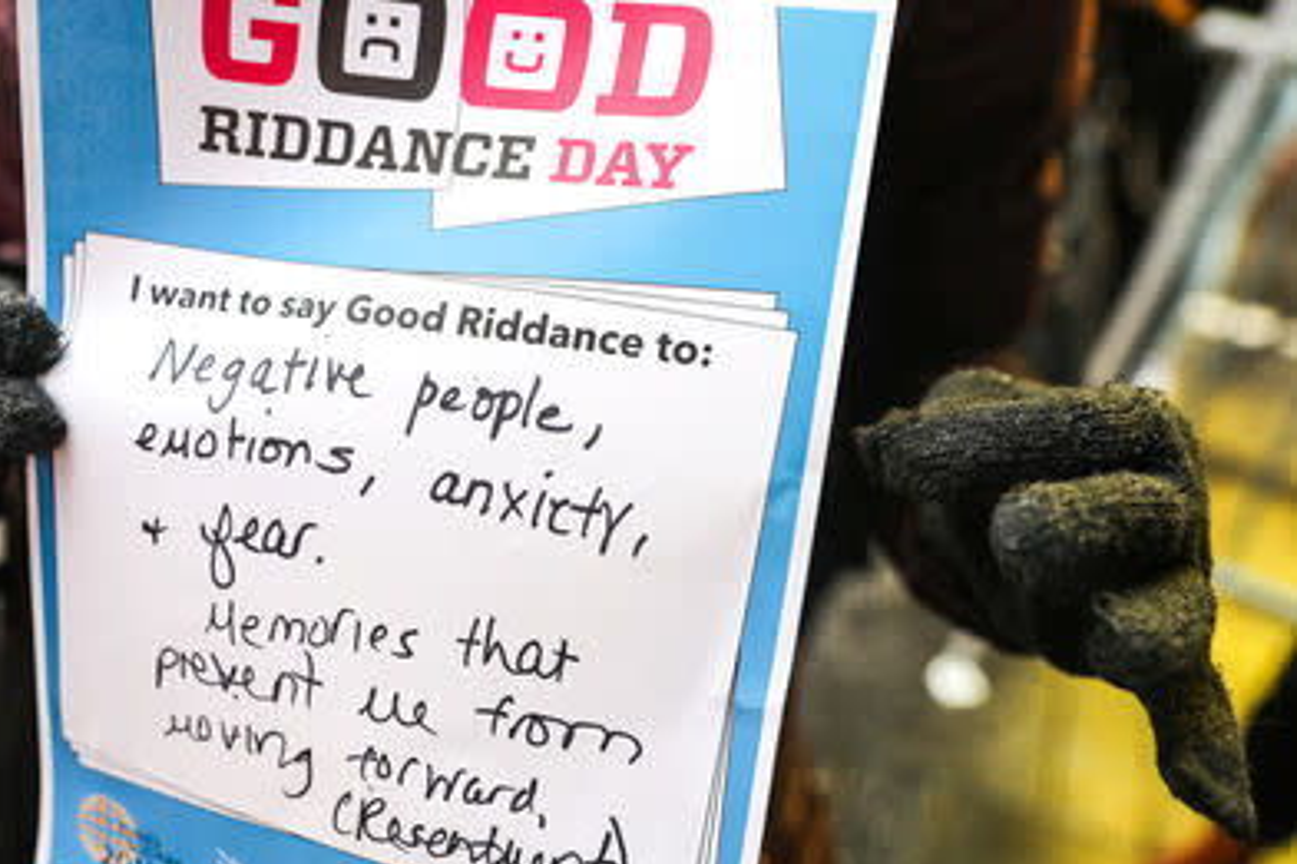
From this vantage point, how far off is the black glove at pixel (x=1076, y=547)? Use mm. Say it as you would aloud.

Three hundred thirty-six millimetres

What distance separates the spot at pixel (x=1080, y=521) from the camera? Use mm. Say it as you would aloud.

Three hundred thirty-seven millimetres

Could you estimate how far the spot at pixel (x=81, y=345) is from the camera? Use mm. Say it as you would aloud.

Four hundred twenty-eight millimetres

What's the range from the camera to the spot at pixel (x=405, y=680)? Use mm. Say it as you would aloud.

Four hundred twelve millimetres

